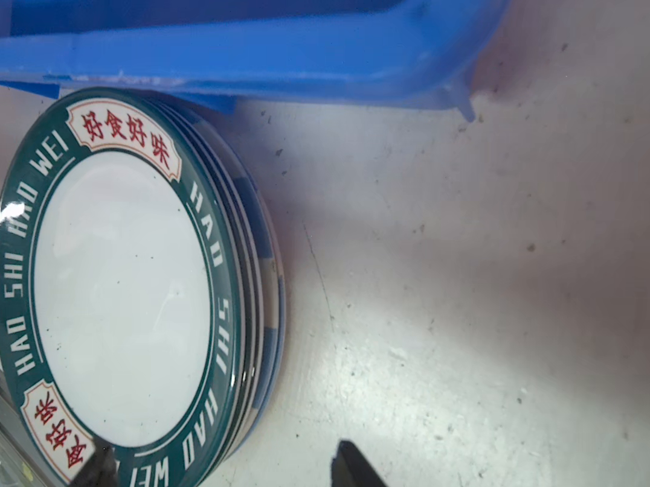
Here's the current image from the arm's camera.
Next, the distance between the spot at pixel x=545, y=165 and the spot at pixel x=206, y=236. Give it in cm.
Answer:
11.9 centimetres
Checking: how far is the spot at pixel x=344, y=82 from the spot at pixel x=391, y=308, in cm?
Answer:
11.1 centimetres
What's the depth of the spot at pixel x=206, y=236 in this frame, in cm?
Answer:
15.7 centimetres
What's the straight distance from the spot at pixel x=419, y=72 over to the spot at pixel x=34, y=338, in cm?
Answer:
26.4 centimetres
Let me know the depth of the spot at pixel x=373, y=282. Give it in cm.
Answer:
17.6 centimetres
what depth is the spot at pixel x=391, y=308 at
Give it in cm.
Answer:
17.5 centimetres
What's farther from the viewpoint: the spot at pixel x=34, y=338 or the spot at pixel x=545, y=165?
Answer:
The spot at pixel x=34, y=338
